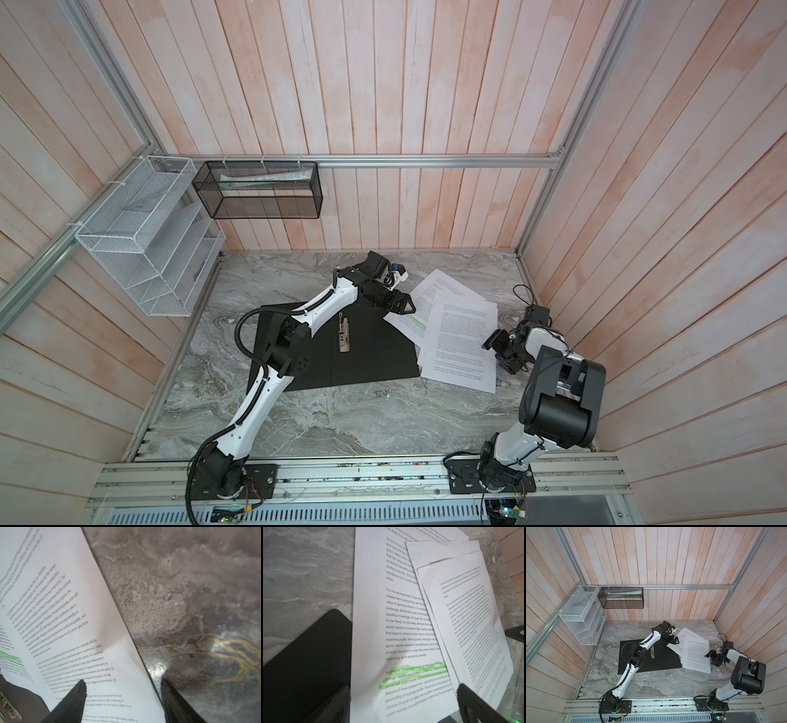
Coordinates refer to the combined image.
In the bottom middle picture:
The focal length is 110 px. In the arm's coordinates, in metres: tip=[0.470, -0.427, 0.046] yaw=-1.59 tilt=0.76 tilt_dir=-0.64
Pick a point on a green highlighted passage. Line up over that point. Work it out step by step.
Green highlighted passage: at (411, 674)
Where the gripper would land: (389, 681)
Gap right in the image ~ 0.029 m
Gap up in the image ~ 0.004 m
Image right, in the arm's axes = (cos(yaw), sin(yaw)) = (cos(-1.59), sin(-1.59)) = (-0.019, -1.000)
Image up, in the arm's axes = (-sin(yaw), cos(yaw)) = (1.000, -0.019)
Move = gap right * image right + gap up * image up = 0.029 * (-0.019, -1.000) + 0.004 * (1.000, -0.019) = (0.003, -0.029) m
Target = tip + move = (0.470, -0.427) + (0.003, -0.029) = (0.473, -0.456) m
Distance to move = sqrt(0.003**2 + (-0.029)**2) = 0.029 m
Already lined up (within 0.02 m)? 0.029 >= 0.02, so no
